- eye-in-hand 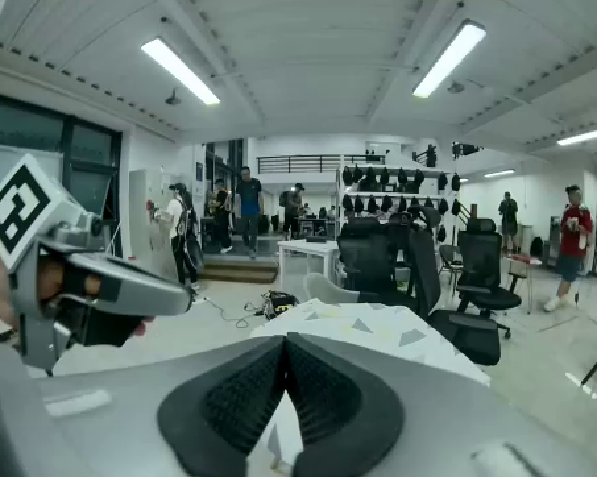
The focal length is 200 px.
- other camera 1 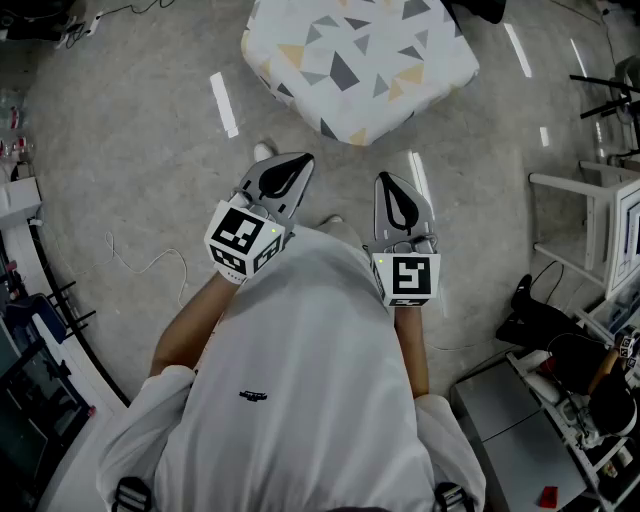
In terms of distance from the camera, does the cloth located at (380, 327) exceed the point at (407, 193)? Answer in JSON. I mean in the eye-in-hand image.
{"estimate": false}

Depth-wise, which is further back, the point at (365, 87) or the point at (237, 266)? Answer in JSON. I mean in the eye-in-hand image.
{"estimate": "point at (237, 266)"}

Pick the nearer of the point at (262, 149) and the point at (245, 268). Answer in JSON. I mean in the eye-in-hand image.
{"estimate": "point at (245, 268)"}

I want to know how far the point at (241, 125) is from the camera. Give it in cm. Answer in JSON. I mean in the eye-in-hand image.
{"estimate_cm": 338}

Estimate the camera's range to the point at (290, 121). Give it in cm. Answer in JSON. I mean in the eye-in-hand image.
{"estimate_cm": 334}

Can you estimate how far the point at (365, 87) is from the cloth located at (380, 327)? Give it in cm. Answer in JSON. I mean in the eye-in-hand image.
{"estimate_cm": 299}

